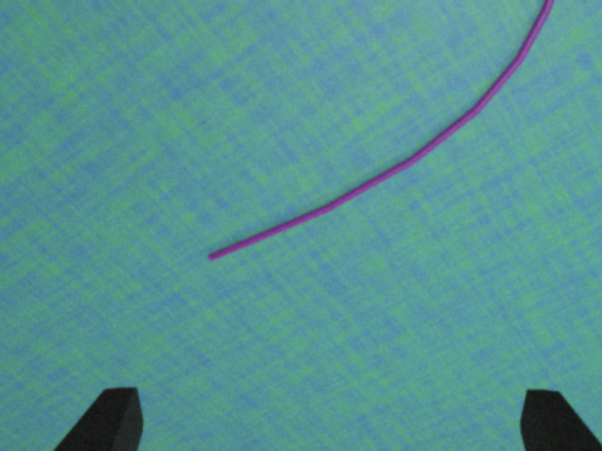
Prompt: distance camera the point at (x=270, y=351)
Response: 0.467 m

Prompt: what is distance of the point at (x=381, y=343) to the camera
Response: 0.461 m

Prompt: Is the point at (x=168, y=53) more than 0.73 m from where the picture was taken? Return a boolean.
Response: False

Prompt: I need to know which is nearer the camera, the point at (x=438, y=25) or the point at (x=403, y=400).
Response: The point at (x=438, y=25)

Prompt: From this vantage point, how far off is the point at (x=463, y=78)?
Response: 0.357 m

Prompt: Report the depth value at the point at (x=597, y=197).
Response: 0.395 m

